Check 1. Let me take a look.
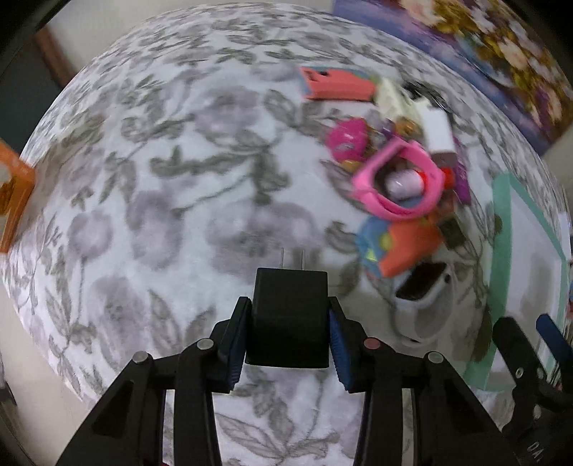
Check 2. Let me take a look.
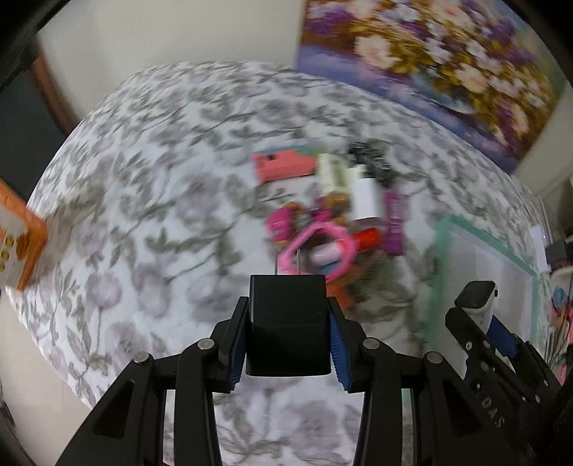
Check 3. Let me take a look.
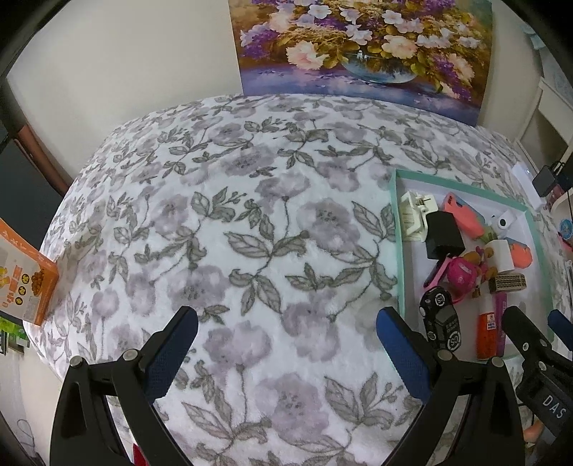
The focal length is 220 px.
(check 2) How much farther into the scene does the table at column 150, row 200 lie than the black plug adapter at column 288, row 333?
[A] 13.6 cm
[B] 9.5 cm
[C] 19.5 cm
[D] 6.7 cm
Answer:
A
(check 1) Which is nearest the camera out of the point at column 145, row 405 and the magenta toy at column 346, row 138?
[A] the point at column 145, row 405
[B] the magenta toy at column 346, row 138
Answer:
A
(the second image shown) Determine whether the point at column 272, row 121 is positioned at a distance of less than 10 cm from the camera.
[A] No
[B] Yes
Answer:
A
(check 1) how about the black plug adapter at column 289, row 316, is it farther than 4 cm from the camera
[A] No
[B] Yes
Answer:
B
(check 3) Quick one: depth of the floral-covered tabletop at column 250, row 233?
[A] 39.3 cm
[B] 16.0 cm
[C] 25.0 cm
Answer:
C
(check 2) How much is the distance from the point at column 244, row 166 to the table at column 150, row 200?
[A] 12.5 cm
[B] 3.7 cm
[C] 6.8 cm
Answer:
A
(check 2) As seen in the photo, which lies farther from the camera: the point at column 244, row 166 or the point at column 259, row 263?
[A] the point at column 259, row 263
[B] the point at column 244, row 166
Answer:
B
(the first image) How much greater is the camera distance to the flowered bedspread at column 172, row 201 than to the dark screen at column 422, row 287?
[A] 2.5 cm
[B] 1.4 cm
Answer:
A
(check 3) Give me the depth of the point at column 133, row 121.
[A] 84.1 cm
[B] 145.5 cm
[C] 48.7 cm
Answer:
C
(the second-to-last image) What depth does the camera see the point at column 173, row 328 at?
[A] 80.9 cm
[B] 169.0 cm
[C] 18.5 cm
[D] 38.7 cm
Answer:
C
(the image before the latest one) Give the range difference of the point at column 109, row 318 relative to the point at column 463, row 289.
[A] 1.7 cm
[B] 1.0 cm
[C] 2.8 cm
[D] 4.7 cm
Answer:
D
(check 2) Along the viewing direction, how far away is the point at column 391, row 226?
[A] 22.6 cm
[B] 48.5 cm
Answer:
A
